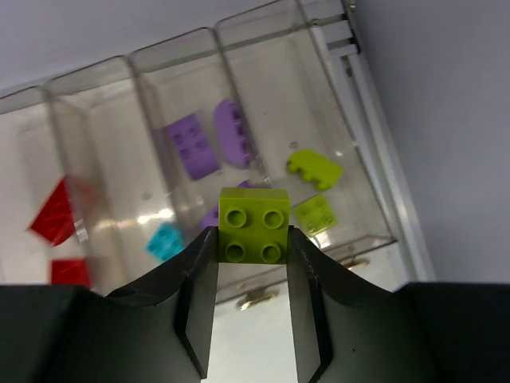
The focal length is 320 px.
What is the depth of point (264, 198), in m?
0.137
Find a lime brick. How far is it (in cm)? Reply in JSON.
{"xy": [314, 213], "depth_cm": 28.4}
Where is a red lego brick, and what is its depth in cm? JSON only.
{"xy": [68, 271], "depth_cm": 28.8}
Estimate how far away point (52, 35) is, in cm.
30.2
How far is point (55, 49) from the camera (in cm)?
31.9
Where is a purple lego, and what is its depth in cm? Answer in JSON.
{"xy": [186, 135], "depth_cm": 30.1}
